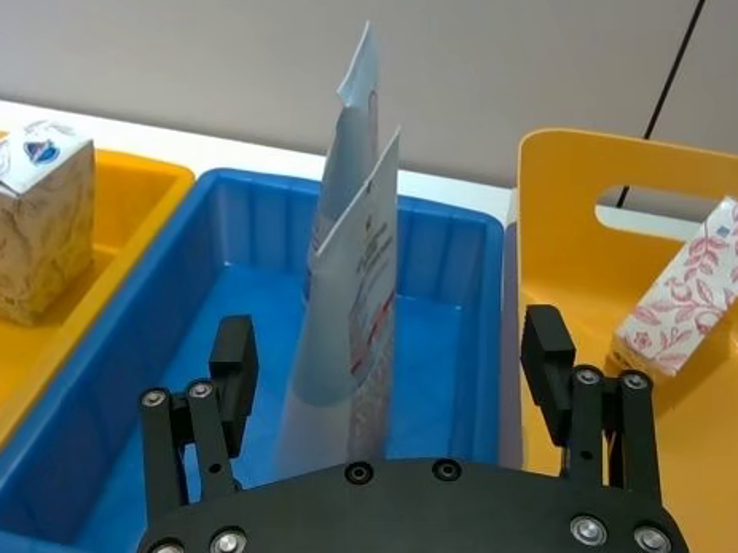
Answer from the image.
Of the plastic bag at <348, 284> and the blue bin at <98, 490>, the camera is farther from the blue bin.
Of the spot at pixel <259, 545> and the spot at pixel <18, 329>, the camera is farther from the spot at pixel <18, 329>.
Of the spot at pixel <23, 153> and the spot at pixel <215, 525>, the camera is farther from the spot at pixel <23, 153>.
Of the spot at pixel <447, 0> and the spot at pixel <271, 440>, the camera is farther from the spot at pixel <447, 0>.
